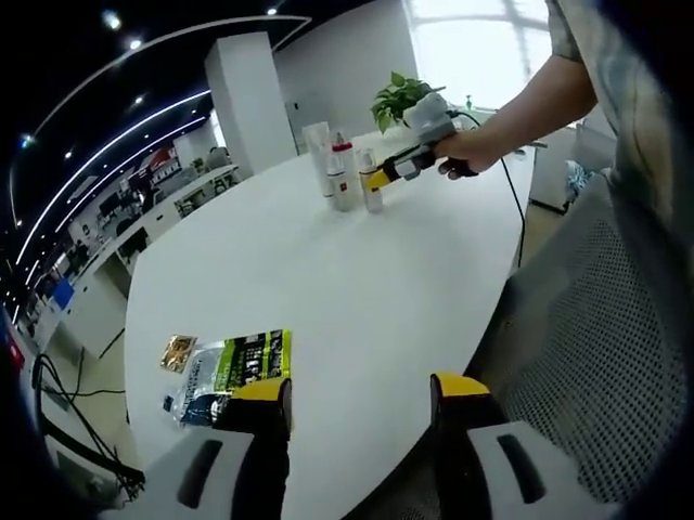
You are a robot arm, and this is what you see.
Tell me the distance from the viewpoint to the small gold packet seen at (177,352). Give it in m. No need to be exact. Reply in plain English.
The depth is 0.23 meters.

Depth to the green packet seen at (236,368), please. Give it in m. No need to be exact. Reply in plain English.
It's roughly 0.20 meters from the lens.

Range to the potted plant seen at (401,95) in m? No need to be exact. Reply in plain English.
Close to 0.78 meters.

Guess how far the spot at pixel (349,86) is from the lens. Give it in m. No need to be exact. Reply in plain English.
It's roughly 2.13 meters from the lens.

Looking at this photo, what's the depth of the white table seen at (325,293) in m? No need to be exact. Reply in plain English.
0.27 meters.

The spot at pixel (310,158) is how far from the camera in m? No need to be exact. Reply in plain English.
Roughly 0.96 meters.

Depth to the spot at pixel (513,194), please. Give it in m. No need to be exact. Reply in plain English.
I'd say 0.36 meters.

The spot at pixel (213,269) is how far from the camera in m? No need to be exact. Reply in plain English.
Somewhere near 0.37 meters.

